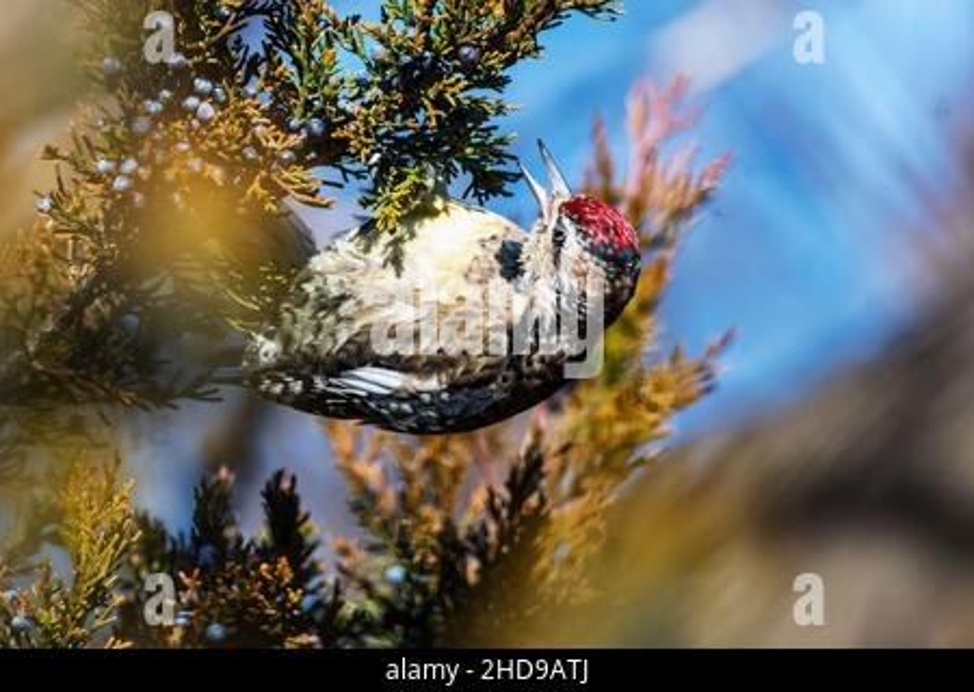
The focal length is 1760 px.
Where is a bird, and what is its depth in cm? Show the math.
Pixel: (442, 312)
Edge pixels: (247, 381), (637, 247)
Span in pixels = √((637 − 247)² + (381 − 247)²) = 412 px
Actual span ≈ 13.5 cm
Depth = focal length × actual span / span in pixels = 1760 × 13.5 / 412 = 57.7 cm
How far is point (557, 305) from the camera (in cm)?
58.0
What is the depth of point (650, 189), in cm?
74.7
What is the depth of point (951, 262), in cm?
73.5
